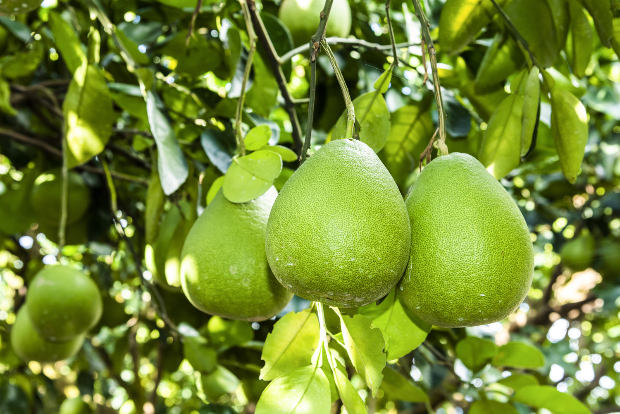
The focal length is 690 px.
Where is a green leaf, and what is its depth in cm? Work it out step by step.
Location: (87, 115)
Edge pixels: (82, 163), (90, 65)
Span in pixels = √((90 - 82)² + (163 - 65)²) = 98 px
Physical span ≈ 13.7 cm
Distance from the camera = focal length · physical span / span in pixels = 690 · 13.7 / 98 = 96.5 cm
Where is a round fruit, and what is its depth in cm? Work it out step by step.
Location: (464, 246)
Edge pixels: (456, 152), (473, 325)
Span in pixels = √((473 - 456)² + (325 - 152)²) = 174 px
Physical span ≈ 15.4 cm
Distance from the camera = focal length · physical span / span in pixels = 690 · 15.4 / 174 = 61.1 cm
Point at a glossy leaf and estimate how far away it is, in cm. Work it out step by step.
Location: (166, 147)
Edge pixels: (150, 92), (176, 190)
Span in pixels = √((176 - 150)² + (190 - 92)²) = 101 px
Physical span ≈ 11.8 cm
Distance from the camera = focal length · physical span / span in pixels = 690 · 11.8 / 101 = 80.6 cm
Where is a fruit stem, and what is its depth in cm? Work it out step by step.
Location: (343, 89)
Edge pixels: (323, 38), (356, 137)
Span in pixels = √((356 - 323)² + (137 - 38)²) = 104 px
Physical span ≈ 9.5 cm
Distance from the camera = focal length · physical span / span in pixels = 690 · 9.5 / 104 = 63.0 cm
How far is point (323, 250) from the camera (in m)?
0.579
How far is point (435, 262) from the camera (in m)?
0.607
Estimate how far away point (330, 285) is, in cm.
58.2
